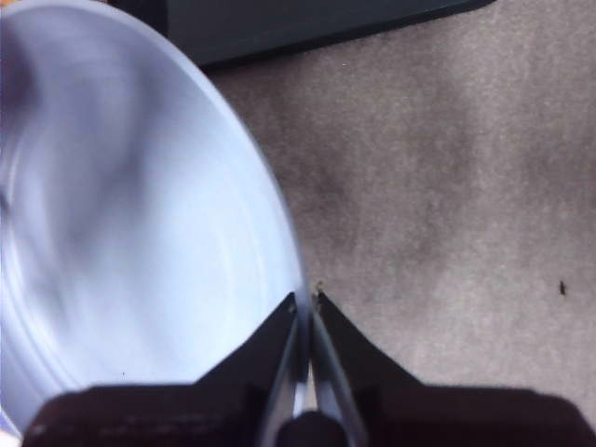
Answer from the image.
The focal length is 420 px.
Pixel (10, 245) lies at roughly 19.7 cm from the camera.
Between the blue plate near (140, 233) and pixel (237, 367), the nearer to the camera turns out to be pixel (237, 367).
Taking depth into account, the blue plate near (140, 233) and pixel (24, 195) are 6.2 cm apart.
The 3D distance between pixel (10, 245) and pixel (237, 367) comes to 16.8 cm.
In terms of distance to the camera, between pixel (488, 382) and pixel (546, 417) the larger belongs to pixel (488, 382).
